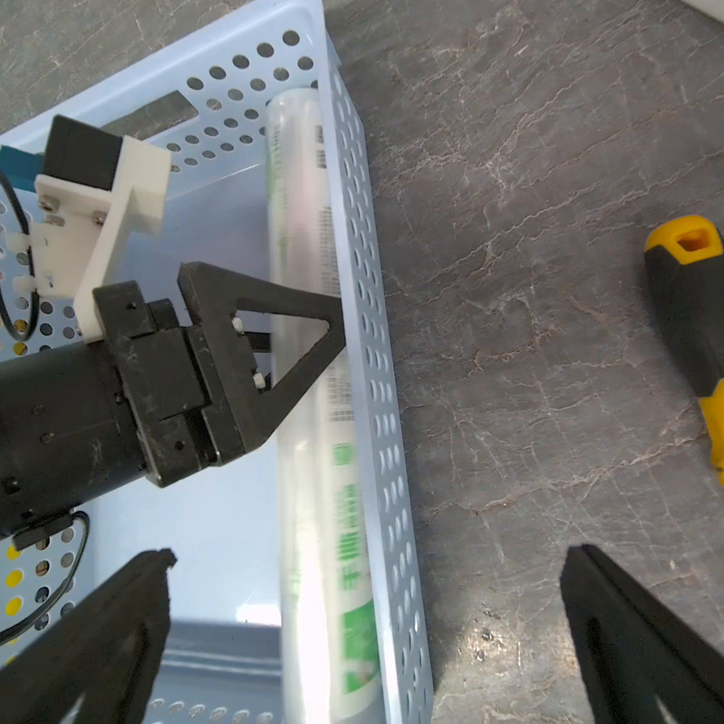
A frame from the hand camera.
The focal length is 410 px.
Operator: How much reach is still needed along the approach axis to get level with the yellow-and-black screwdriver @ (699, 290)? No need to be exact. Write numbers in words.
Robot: ninety-five millimetres
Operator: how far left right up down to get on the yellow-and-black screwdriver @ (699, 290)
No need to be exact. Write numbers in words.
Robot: right one hundred thirty-five millimetres; up thirty-five millimetres
